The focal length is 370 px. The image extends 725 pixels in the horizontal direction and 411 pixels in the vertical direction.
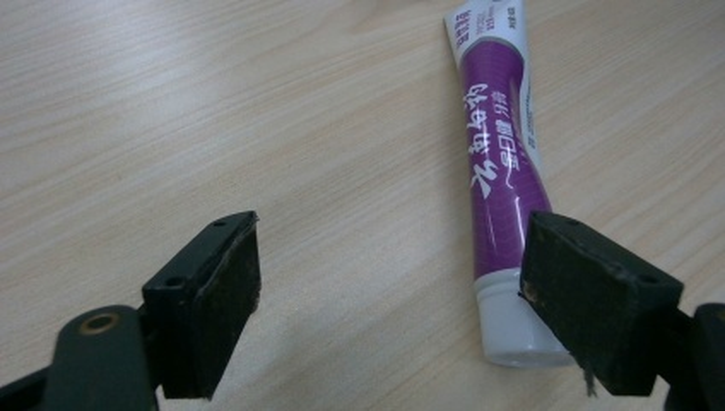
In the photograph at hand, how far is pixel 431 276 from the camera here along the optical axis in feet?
0.444

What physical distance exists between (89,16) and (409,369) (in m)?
0.255

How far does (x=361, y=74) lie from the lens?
193 millimetres

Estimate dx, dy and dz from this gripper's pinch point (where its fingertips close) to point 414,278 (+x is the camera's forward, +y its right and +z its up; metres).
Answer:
(0.021, 0.009, -0.019)

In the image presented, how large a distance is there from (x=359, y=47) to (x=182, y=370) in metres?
0.184

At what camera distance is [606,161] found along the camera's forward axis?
0.167 metres

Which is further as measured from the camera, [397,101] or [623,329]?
[397,101]

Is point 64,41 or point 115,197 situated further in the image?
point 64,41

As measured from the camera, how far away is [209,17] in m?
0.215

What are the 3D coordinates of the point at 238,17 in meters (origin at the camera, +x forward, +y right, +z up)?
(0.216, -0.073, 0.110)

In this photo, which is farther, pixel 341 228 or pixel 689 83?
pixel 689 83

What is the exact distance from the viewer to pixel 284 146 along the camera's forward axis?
0.543 feet

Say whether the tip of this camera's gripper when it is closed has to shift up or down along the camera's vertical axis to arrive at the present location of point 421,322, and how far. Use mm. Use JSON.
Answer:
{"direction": "down", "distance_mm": 32}

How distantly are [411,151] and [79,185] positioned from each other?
14.0 centimetres

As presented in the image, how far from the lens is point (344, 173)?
15.9 centimetres

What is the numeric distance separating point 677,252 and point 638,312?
0.367 feet

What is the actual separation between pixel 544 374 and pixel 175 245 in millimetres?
136

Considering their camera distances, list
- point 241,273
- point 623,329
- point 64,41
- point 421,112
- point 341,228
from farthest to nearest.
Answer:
point 64,41 → point 421,112 → point 341,228 → point 241,273 → point 623,329

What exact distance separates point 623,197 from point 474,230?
77 millimetres

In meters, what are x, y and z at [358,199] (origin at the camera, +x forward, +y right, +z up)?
(0.152, -0.002, 0.003)

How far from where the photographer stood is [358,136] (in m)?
0.170

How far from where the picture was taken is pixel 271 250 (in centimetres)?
13.9

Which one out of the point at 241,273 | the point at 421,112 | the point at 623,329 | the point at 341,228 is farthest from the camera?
the point at 421,112

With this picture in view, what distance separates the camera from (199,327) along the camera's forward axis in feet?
0.216

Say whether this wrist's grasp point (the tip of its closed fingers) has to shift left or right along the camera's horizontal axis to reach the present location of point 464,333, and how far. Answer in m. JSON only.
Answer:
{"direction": "right", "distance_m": 0.025}

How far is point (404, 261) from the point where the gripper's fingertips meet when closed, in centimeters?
2.9

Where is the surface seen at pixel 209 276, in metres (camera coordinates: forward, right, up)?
(0.071, -0.029, -0.014)
